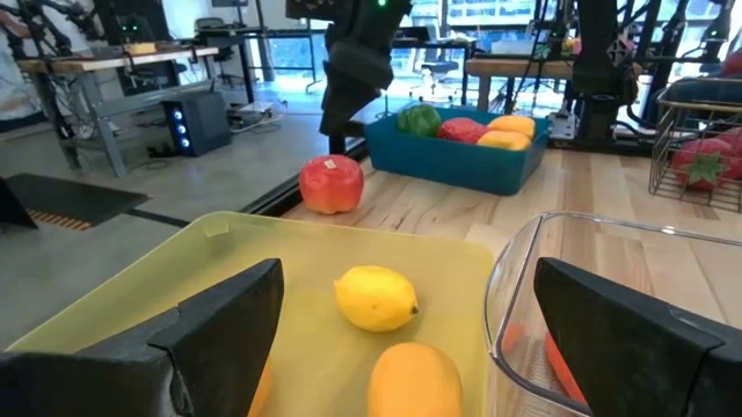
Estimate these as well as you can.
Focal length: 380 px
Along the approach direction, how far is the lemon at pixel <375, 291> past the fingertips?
~0.142 m.
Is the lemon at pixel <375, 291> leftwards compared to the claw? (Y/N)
Y.
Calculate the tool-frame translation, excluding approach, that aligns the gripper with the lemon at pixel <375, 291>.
Left 0.010 m and down 0.093 m.
